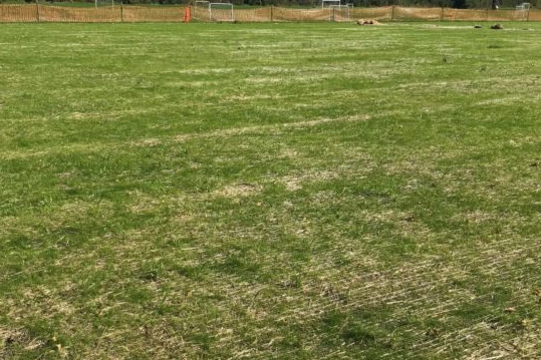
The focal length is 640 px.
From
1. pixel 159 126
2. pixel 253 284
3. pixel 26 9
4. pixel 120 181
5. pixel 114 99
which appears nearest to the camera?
pixel 253 284

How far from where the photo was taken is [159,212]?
5.55m

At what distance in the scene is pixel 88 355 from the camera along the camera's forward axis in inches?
135

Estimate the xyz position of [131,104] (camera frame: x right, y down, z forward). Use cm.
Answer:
(-225, -122, 1043)

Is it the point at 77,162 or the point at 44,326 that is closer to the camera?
the point at 44,326

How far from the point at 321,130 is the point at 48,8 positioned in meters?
37.1

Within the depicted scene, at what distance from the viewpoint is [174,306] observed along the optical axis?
12.9ft

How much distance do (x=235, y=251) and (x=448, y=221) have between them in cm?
187

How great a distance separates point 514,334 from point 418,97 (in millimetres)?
8265

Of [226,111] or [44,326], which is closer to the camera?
[44,326]

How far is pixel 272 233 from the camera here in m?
5.10

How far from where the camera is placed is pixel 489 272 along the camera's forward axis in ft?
14.5

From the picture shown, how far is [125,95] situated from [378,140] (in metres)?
5.13

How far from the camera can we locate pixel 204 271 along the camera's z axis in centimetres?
441

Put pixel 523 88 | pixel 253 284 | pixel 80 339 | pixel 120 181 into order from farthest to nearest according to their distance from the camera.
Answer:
pixel 523 88, pixel 120 181, pixel 253 284, pixel 80 339

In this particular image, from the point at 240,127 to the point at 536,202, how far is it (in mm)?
4220

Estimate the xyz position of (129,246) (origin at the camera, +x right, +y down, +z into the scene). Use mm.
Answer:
(-1056, 498, 4828)

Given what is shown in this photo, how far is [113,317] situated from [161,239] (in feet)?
4.00

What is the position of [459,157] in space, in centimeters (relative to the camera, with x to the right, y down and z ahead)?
(216, -25, 734)

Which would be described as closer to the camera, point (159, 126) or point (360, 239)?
point (360, 239)

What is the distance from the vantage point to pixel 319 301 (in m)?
4.02

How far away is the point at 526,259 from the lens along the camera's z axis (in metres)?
4.63

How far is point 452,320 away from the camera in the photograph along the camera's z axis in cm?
380
